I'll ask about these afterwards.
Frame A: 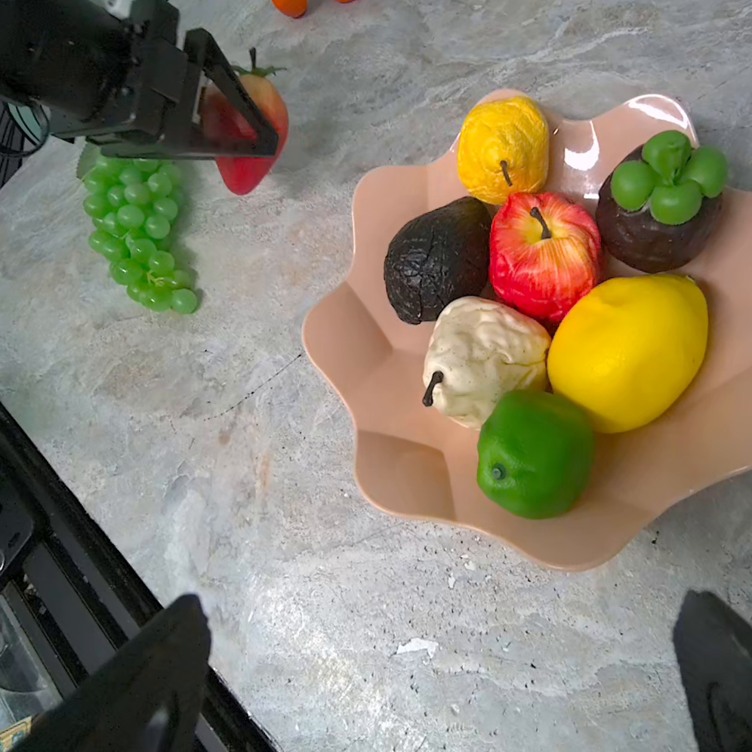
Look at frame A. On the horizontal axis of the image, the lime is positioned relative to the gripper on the right.
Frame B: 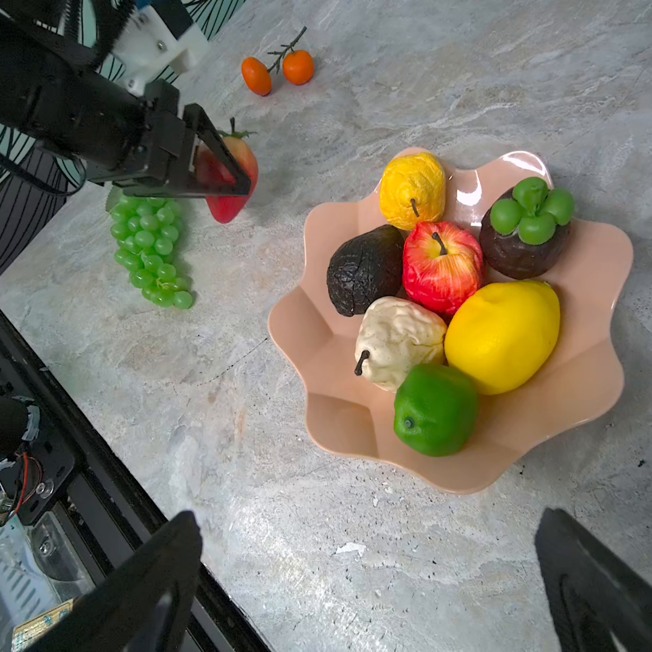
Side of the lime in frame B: right.
